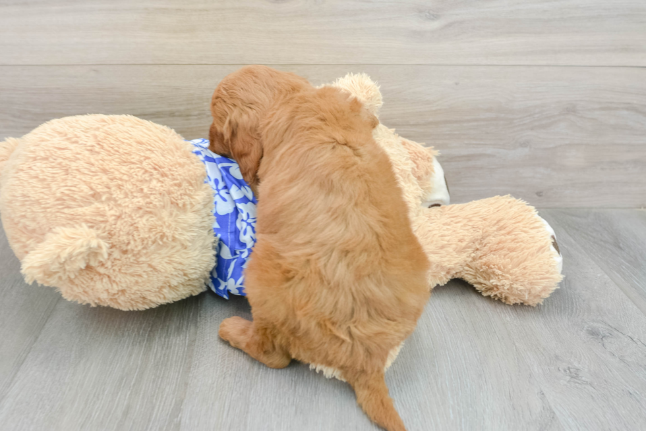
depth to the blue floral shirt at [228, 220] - 424 millimetres
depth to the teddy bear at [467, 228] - 484 millimetres
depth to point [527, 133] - 579 millimetres
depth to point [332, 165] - 354 millimetres
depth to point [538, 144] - 587 millimetres
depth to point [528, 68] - 546 millimetres
